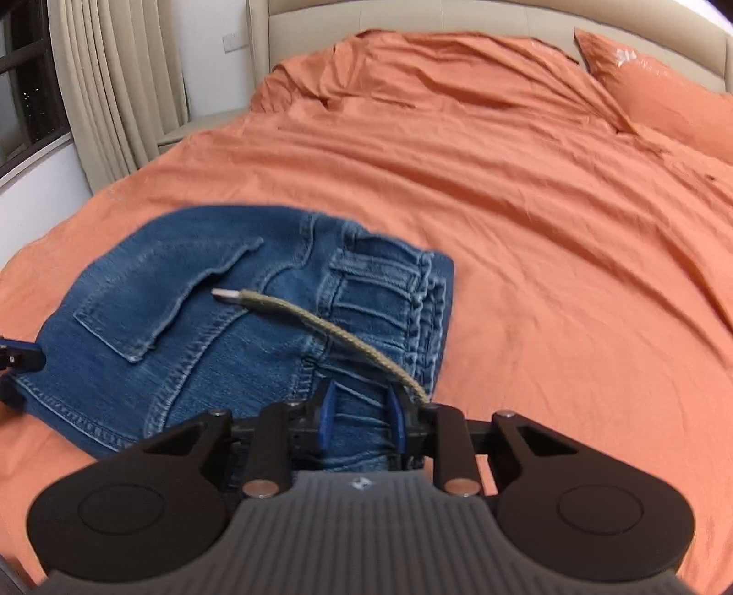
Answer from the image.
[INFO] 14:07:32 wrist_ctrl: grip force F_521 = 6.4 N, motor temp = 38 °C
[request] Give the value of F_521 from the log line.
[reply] 6.4 N
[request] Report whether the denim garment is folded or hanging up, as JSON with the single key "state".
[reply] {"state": "folded"}
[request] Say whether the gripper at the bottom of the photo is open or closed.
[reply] open
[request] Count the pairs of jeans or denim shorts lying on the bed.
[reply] one
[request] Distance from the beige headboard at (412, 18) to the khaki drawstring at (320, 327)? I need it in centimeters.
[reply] 111.6 cm
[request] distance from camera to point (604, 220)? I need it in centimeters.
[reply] 29.6 cm
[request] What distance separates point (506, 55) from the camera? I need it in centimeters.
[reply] 58.9 cm
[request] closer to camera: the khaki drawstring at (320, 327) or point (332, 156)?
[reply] The khaki drawstring at (320, 327)
